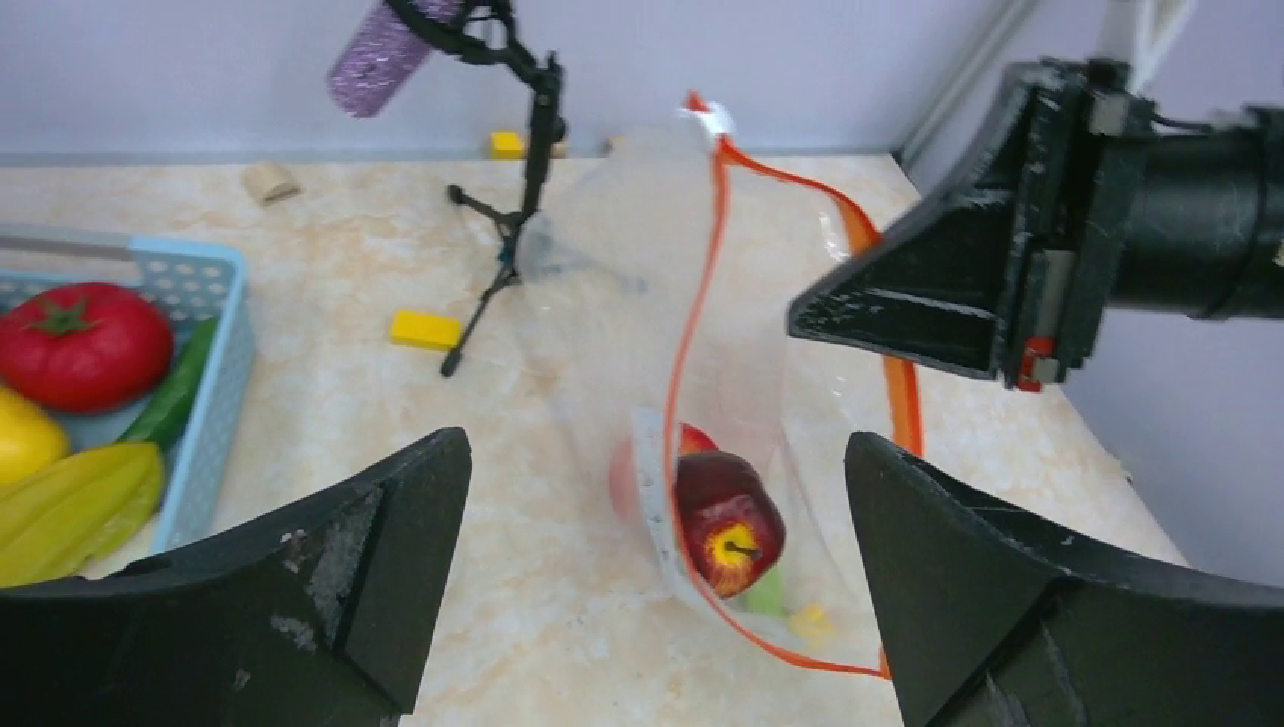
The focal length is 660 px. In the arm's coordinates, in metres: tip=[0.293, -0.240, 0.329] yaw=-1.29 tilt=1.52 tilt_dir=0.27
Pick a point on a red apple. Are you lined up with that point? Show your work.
Red apple: pixel (733, 523)
Where the gripper would land if lowered vertically: (504, 697)
Error right in the picture ~ 0.084 m
Error up in the picture ~ 0.054 m
Picture right, in the arm's axes = (cos(yaw), sin(yaw)) = (cos(-1.29), sin(-1.29)) = (0.277, -0.961)
Picture up, in the arm's axes = (-sin(yaw), cos(yaw)) = (0.961, 0.277)
Move = error right * picture right + error up * picture up = 0.084 * (0.277, -0.961) + 0.054 * (0.961, 0.277) = (0.075, -0.066) m
Target = tip + move = (0.293, -0.240) + (0.075, -0.066) = (0.368, -0.306) m
Length of the move = sqrt(0.075**2 + (-0.066)**2) = 0.100 m
Lined up (within 0.02 m)? 0.100 >= 0.02, so no
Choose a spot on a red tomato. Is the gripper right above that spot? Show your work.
Red tomato: pixel (87, 340)
Where the gripper would land if lowered vertically: (504, 697)
Error right in the picture ~ -0.266 m
Error up in the picture ~ 0.157 m
Picture right, in the arm's axes = (cos(yaw), sin(yaw)) = (cos(-1.29), sin(-1.29)) = (0.277, -0.961)
Picture up, in the arm's axes = (-sin(yaw), cos(yaw)) = (0.961, 0.277)
Move = error right * picture right + error up * picture up = -0.266 * (0.277, -0.961) + 0.157 * (0.961, 0.277) = (0.077, 0.299) m
Target = tip + move = (0.293, -0.240) + (0.077, 0.299) = (0.370, 0.059) m
Length of the move = sqrt(0.077**2 + 0.299**2) = 0.309 m
Lined up (within 0.02 m)? 0.309 >= 0.02, so no
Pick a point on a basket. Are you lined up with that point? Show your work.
Basket: pixel (185, 273)
Where the gripper would land if lowered vertically: (504, 697)
Error right in the picture ~ -0.238 m
Error up in the picture ~ 0.215 m
Picture right, in the arm's axes = (cos(yaw), sin(yaw)) = (cos(-1.29), sin(-1.29)) = (0.277, -0.961)
Picture up, in the arm's axes = (-sin(yaw), cos(yaw)) = (0.961, 0.277)
Move = error right * picture right + error up * picture up = -0.238 * (0.277, -0.961) + 0.215 * (0.961, 0.277) = (0.141, 0.288) m
Target = tip + move = (0.293, -0.240) + (0.141, 0.288) = (0.434, 0.048) m
Length of the move = sqrt(0.141**2 + 0.288**2) = 0.321 m
Lined up (within 0.02 m)? 0.321 >= 0.02, so no
